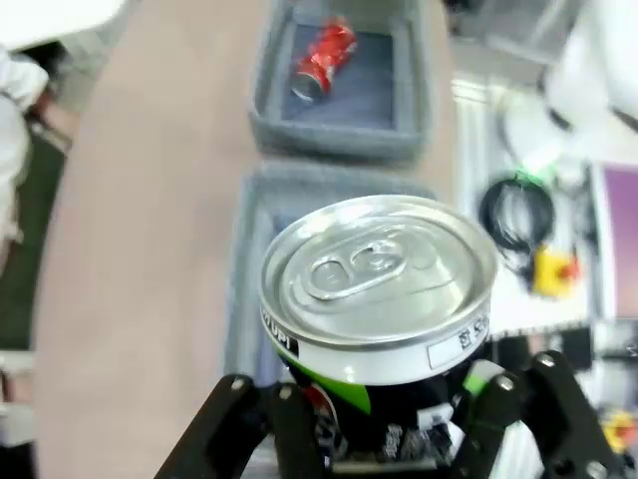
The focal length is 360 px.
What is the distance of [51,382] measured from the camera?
39.8 cm

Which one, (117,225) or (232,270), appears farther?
(117,225)

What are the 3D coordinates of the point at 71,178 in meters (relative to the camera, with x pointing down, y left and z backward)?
(-0.104, 0.386, -0.465)

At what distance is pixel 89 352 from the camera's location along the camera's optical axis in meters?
0.412

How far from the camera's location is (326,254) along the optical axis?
119 millimetres

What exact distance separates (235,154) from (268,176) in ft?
0.407

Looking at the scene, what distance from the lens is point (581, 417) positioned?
7.3 cm

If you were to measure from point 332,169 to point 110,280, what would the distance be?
0.330 m

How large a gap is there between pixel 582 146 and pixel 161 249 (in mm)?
772

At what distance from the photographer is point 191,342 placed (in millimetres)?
423

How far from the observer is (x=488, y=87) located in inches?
26.54

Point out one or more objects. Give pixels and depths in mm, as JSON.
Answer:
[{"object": "black can", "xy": [379, 300], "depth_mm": 100}]

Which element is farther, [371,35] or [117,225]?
[371,35]

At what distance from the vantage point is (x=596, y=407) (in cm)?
52.8

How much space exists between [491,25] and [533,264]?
147.2 cm

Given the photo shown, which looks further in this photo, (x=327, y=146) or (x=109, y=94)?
(x=109, y=94)

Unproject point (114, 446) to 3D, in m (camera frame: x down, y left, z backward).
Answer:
(0.275, 0.280, -0.384)

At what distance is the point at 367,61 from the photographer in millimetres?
512
